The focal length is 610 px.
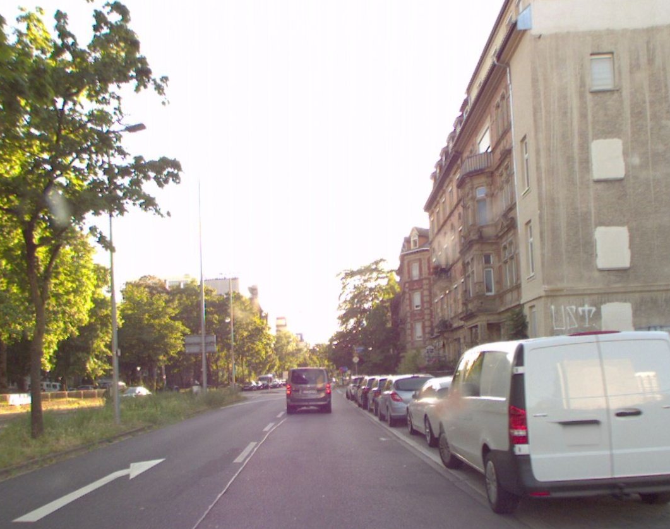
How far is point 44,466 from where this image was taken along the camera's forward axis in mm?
9990

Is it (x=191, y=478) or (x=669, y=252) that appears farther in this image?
(x=669, y=252)

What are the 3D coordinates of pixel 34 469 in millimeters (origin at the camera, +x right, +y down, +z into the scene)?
(-5103, 3406, 9649)

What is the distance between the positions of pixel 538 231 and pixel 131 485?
22122mm

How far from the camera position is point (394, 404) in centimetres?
1720

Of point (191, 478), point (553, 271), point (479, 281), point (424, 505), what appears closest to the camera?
point (424, 505)

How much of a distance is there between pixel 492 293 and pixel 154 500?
28.4 m

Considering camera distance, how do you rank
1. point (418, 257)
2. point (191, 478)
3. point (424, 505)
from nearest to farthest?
point (424, 505), point (191, 478), point (418, 257)

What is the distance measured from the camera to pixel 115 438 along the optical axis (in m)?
14.3

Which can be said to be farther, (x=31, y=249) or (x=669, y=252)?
(x=669, y=252)

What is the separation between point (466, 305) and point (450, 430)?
27.4 meters

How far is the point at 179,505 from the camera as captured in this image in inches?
267

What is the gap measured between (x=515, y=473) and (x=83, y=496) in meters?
5.33

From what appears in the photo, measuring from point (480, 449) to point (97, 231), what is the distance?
950 cm

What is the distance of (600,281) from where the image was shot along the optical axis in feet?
85.7

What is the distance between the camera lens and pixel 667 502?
20.2 ft

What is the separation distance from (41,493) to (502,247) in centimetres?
2823

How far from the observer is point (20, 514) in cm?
631

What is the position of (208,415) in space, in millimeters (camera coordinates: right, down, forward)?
(-5252, 6118, 24232)

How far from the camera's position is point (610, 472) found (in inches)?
227

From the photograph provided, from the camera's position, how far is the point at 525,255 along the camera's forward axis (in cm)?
2863

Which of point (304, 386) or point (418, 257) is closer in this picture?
point (304, 386)

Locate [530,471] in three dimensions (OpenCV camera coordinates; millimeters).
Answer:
(1868, 1971, 5750)
